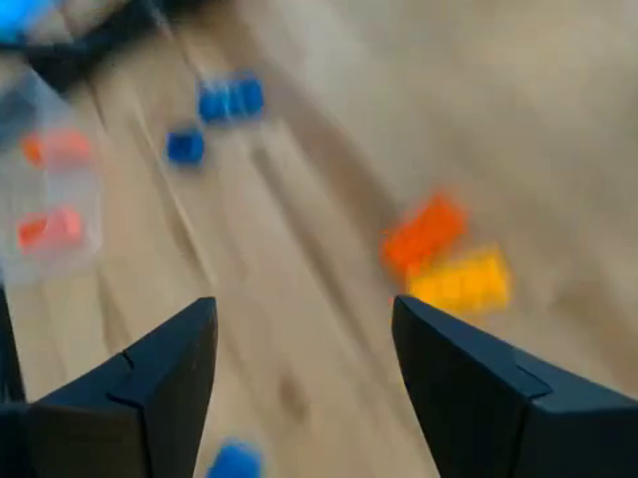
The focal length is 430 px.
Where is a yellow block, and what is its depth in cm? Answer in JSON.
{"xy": [465, 286], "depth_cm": 30.0}
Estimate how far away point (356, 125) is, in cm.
38.5
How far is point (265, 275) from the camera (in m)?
0.37
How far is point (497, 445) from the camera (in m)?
0.07
